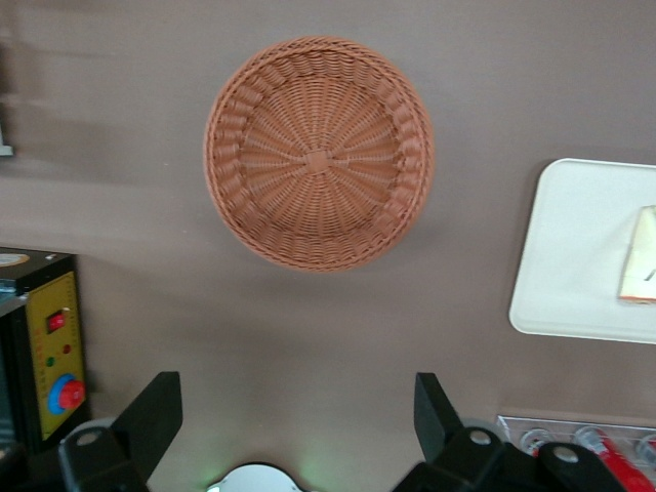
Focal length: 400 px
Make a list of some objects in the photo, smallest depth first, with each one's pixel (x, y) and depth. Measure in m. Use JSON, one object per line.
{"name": "brown wicker basket", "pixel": [319, 151], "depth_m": 0.550}
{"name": "black and yellow machine", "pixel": [43, 379], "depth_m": 0.560}
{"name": "white tray", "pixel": [584, 213], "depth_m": 0.569}
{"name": "red can", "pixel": [593, 439], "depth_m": 0.640}

